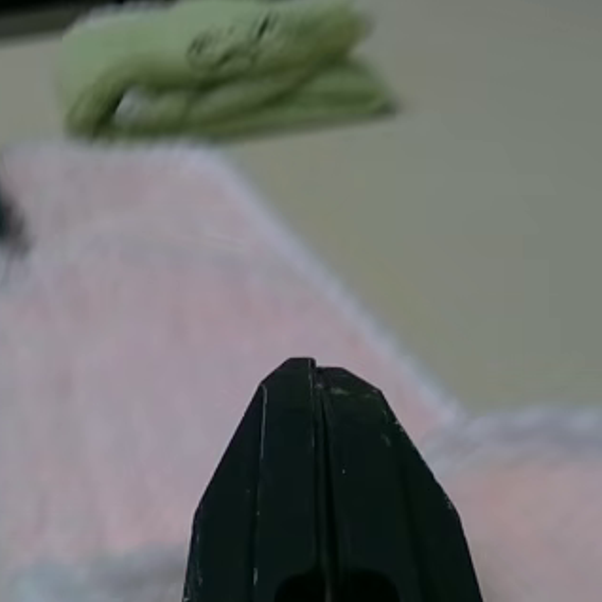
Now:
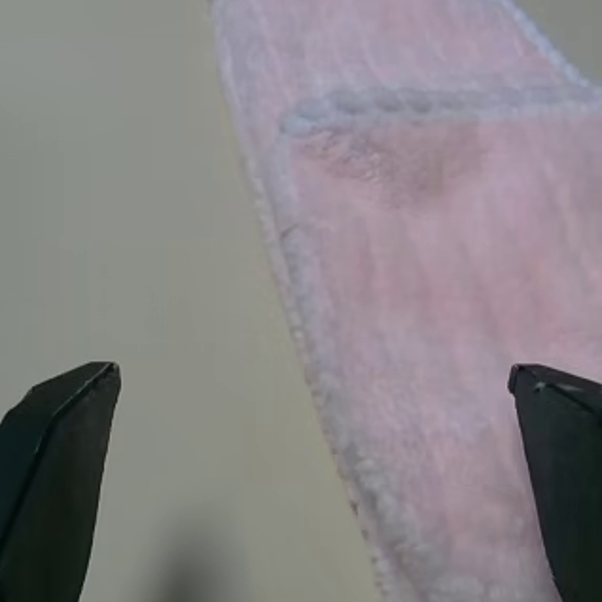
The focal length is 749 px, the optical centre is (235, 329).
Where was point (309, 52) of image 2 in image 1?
[72, 389]
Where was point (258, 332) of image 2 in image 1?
out of view
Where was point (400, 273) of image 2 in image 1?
out of view
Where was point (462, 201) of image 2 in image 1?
out of view
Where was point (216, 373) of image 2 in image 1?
out of view
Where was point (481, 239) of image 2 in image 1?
out of view
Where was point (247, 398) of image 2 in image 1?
out of view
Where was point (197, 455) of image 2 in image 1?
out of view
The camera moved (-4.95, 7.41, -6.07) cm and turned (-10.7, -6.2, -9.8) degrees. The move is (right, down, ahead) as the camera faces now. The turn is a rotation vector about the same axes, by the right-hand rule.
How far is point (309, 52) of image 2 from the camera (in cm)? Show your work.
Same point in image 1: (72, 389)
Lens distortion: small
With the camera's turn undone = (72, 389) rotated by (10.7, 6.2, 9.8) degrees = (159, 228)
Parallax in y = 228 - 52 = 176 px
Pixels from centre = 228 - 329 = -101 px
Depth = (focal length * move down - pixels from centre * move ahead) / parallax = (749 * 7.41 - (-101) * (-6.07)) / 176 = (5550.09 - 613.07) / 176 = 4937.02 / 176 = 28.1 cm
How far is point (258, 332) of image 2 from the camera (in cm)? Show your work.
Same point in image 1: out of view, so can't triangulate
Depth by eye ~ 19.3 cm
